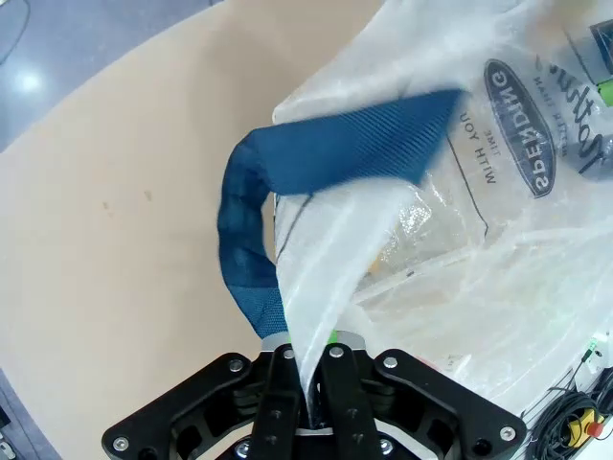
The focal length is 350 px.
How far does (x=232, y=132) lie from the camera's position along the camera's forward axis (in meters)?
0.388

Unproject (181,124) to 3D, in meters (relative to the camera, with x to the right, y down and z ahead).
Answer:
(-0.149, -0.132, 0.383)

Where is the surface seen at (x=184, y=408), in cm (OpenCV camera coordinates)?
(-3.4, 4.8, 8.4)

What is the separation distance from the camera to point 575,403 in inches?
21.13

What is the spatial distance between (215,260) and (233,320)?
72 mm

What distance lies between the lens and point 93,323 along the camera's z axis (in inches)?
14.62

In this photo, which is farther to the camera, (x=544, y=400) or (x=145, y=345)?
(x=544, y=400)

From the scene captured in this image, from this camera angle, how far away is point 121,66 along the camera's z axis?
0.377 meters

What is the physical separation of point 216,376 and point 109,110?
409 millimetres

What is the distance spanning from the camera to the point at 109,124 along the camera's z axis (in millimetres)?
376

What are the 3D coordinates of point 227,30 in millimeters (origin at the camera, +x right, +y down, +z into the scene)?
(-101, -264, 388)

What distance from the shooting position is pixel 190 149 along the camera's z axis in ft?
1.261

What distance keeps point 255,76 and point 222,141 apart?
0.091 meters

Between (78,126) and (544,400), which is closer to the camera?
(78,126)

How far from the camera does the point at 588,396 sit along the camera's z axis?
53.9cm

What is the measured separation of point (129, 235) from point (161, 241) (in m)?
0.042

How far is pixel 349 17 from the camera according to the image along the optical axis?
1.317 ft

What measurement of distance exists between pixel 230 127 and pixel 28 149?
0.299 meters

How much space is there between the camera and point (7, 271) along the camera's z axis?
36.0cm

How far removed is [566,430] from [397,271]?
2.030ft
